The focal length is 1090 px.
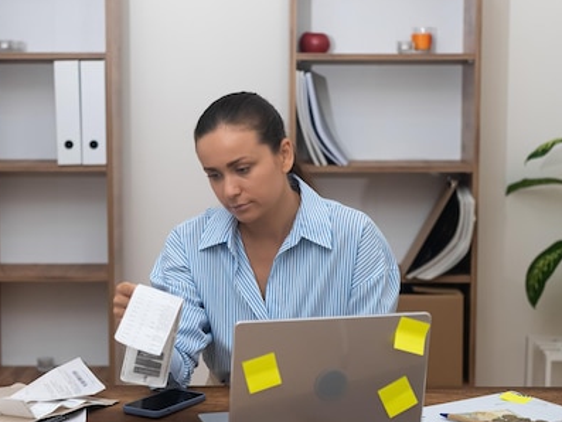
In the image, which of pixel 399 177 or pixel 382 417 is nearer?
pixel 382 417

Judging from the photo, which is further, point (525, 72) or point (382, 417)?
point (525, 72)

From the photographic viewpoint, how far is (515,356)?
426 cm

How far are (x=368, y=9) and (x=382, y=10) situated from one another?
0.05m

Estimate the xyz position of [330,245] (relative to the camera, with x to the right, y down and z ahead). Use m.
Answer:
(0.11, 0.08, 2.42)

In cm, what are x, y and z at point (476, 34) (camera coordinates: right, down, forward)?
(69, -62, 386)

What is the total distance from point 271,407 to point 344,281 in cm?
65

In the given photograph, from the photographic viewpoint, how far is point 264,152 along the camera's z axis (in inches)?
92.6

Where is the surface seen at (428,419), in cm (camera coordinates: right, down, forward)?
(28, 40, 209)

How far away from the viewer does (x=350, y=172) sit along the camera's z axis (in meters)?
3.89

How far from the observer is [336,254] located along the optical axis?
8.01 feet

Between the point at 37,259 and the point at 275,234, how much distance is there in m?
1.93

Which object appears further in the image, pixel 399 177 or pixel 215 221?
pixel 399 177

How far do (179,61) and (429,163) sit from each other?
3.30ft

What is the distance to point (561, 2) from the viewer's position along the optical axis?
4095 millimetres

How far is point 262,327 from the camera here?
1812 millimetres

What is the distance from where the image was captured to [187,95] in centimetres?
409

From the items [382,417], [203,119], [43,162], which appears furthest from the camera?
[43,162]

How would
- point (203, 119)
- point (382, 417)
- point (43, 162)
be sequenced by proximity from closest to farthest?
point (382, 417)
point (203, 119)
point (43, 162)

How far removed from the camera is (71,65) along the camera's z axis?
3804 mm

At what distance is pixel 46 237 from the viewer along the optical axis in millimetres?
4158

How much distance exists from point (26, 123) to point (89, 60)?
0.45 metres

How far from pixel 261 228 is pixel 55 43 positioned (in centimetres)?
190
